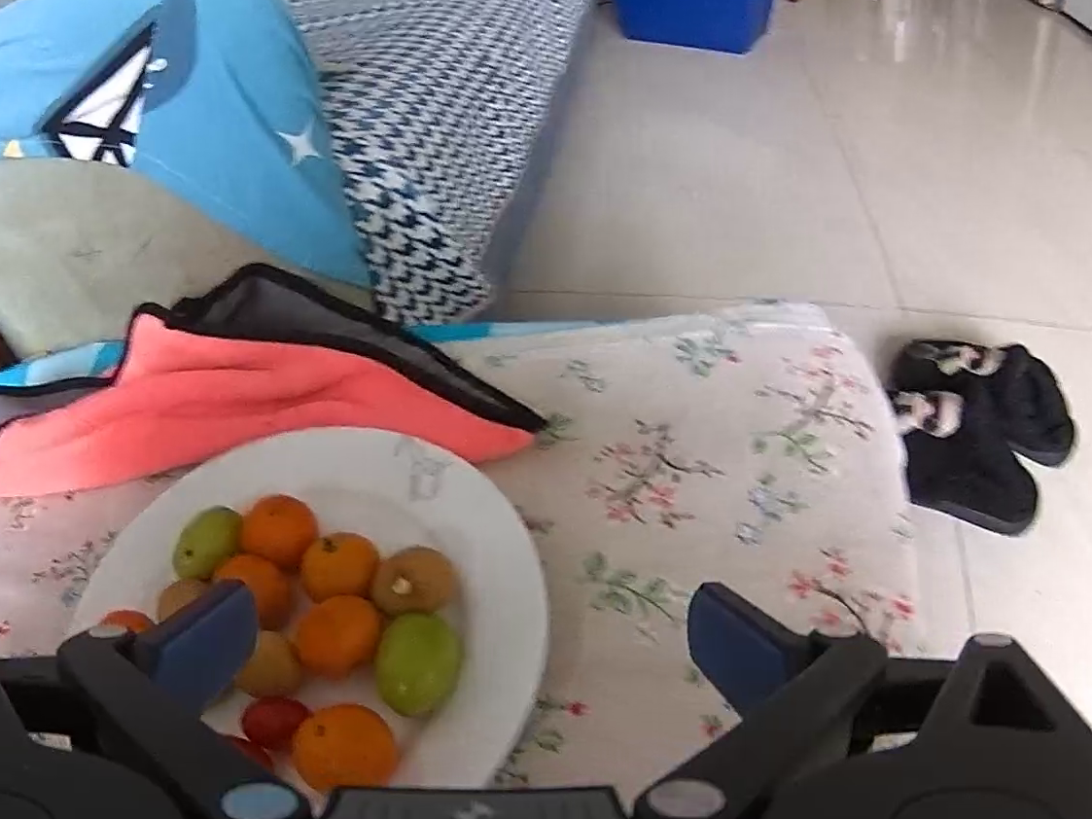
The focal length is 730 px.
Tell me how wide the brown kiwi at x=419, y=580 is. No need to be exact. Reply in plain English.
The breadth of the brown kiwi at x=419, y=580 is about 3 centimetres.
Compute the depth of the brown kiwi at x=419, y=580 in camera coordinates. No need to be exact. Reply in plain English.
Measured from the camera, the brown kiwi at x=419, y=580 is 25 centimetres away.
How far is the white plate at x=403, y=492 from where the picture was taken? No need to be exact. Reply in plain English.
The white plate at x=403, y=492 sits 30 centimetres from the camera.
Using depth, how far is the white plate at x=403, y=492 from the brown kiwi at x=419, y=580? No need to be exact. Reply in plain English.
Taking depth into account, the white plate at x=403, y=492 and the brown kiwi at x=419, y=580 are 6 centimetres apart.
